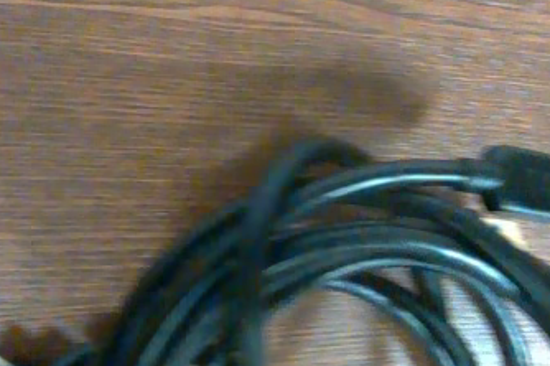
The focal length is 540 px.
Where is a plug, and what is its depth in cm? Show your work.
Position in the image: (534, 195)
Edges: (532, 150), (532, 216)
Span in pixels = 216 - 150 = 66 px
Real span ≈ 1.5 cm
Depth = focal length * real span / span in pixels = 540 * 1.5 / 66 = 12.3 cm
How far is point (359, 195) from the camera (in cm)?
12.1
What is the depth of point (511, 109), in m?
0.16
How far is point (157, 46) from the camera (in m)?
0.13
